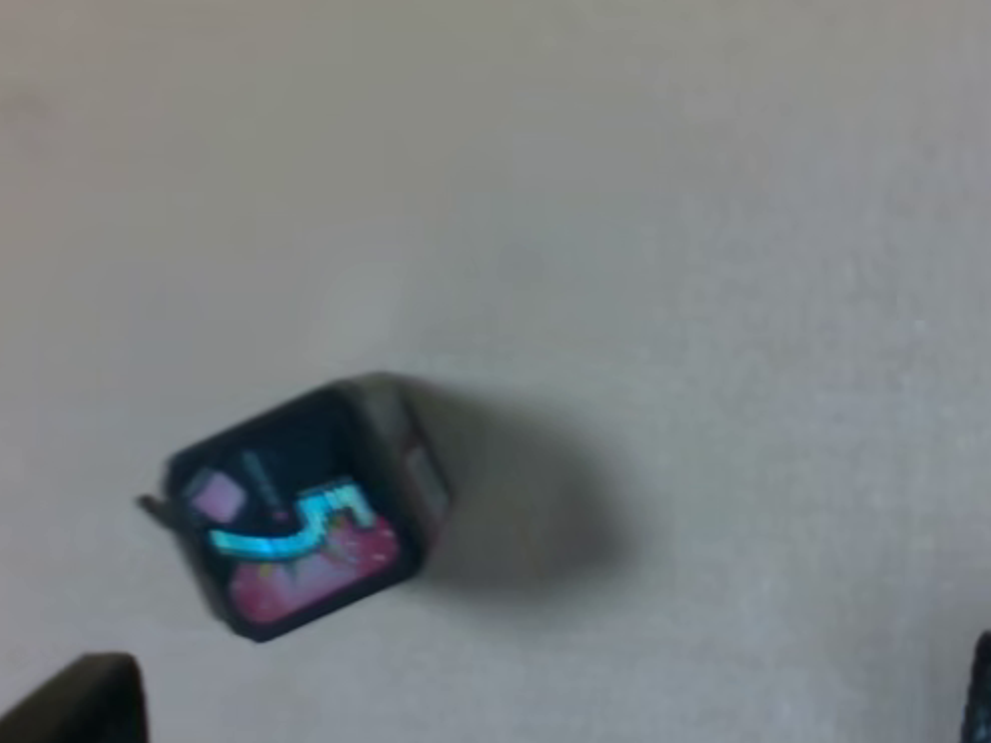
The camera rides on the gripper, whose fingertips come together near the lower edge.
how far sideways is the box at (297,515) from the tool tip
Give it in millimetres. 44 mm to the left
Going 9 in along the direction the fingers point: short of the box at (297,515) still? nope
